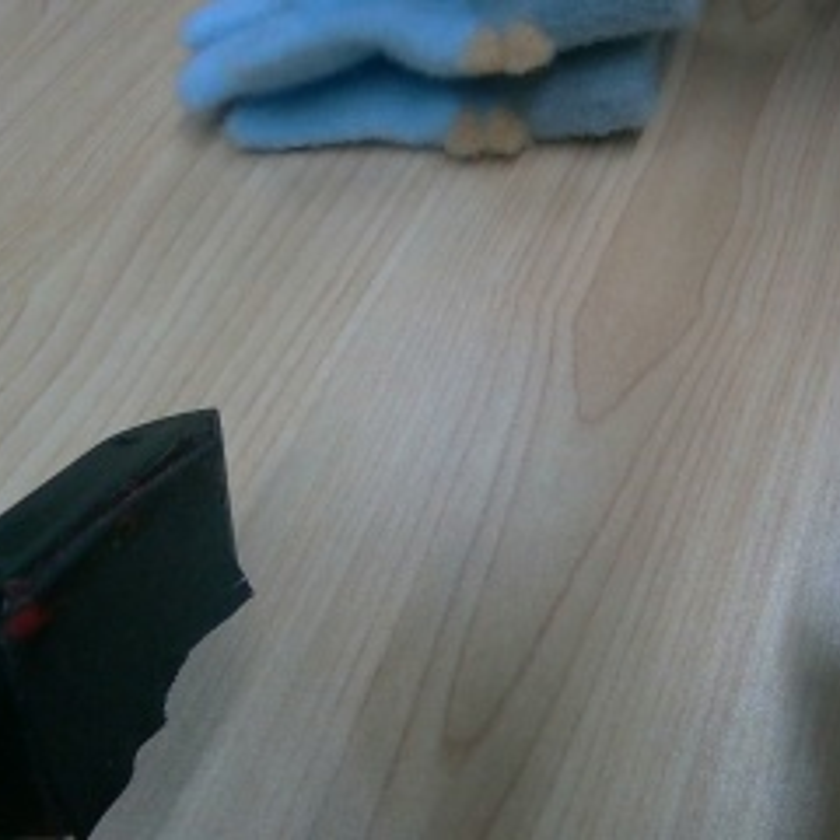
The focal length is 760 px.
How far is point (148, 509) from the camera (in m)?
0.073
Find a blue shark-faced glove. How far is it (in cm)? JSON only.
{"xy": [586, 96], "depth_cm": 16.5}
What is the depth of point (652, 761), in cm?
10.4
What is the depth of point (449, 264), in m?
0.160
